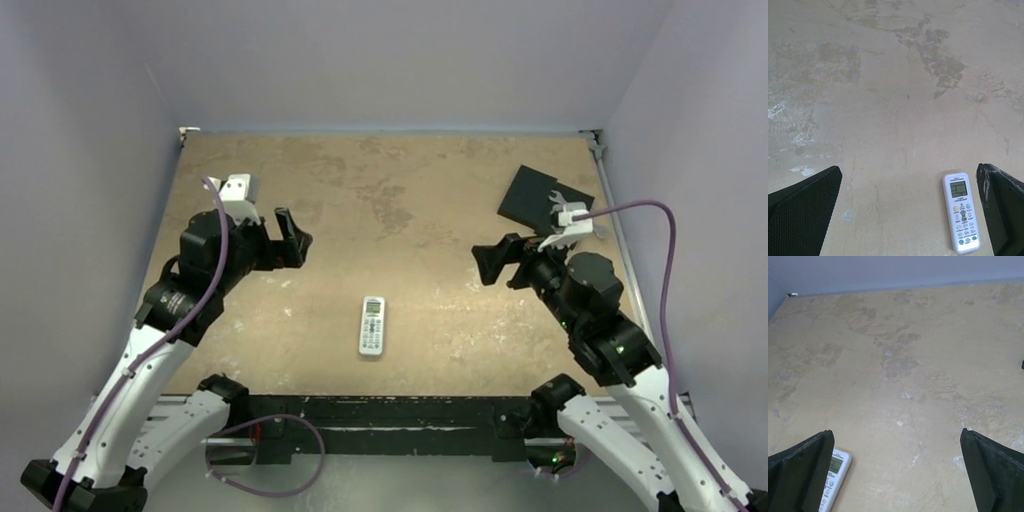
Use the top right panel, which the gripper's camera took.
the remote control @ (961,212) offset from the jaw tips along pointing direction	7.5 cm
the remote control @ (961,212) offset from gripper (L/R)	Right 7.2 cm
